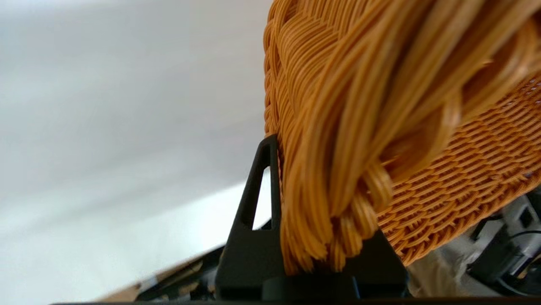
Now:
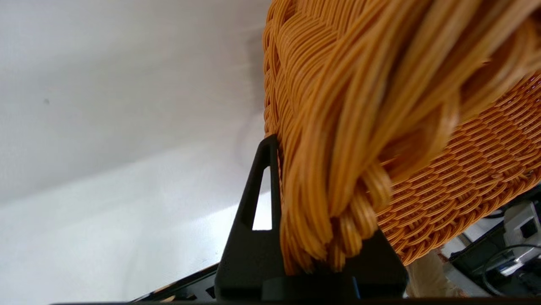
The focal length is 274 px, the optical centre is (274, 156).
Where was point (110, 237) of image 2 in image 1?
[152, 191]
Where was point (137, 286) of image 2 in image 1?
[166, 254]
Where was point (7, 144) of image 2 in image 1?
[102, 97]
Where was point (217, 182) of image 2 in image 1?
[232, 147]
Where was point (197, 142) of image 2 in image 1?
[218, 108]
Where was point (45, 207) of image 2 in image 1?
[114, 153]
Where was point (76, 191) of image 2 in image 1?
[135, 142]
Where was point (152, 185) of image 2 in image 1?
[186, 143]
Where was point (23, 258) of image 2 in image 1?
[91, 201]
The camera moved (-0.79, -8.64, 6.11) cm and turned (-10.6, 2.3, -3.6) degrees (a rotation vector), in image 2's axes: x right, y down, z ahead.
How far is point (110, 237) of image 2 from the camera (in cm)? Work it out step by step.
Match in image 1: (152, 191)
Lens distortion: small
Corrected for the turn = (152, 191) rotated by (10.6, -2.3, 3.6) degrees = (139, 132)
Disparity in y = 132 - 237 = -105 px
Pixels from centre = 132 - 156 = -24 px
Depth = (focal length · move down - pixels from centre · move ahead) / disparity = (274 · (-8.64) - (-24) · 6.11) / (-105) = (-2367.36 - (-146.64)) / (-105) = -2220.72 / (-105) = 21.1 cm
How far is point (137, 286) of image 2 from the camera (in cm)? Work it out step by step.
Match in image 1: (166, 254)
Lens distortion: small
Corrected for the turn = (166, 254) rotated by (10.6, -2.3, 3.6) degrees = (154, 194)
Disparity in y = 194 - 286 = -92 px
Pixels from centre = 194 - 156 = 38 px
Depth = (focal length · move down - pixels from centre · move ahead) / disparity = (274 · (-8.64) - 38 · 6.11) / (-92) = (-2367.36 - 232.18) / (-92) = -2599.54 / (-92) = 28.3 cm
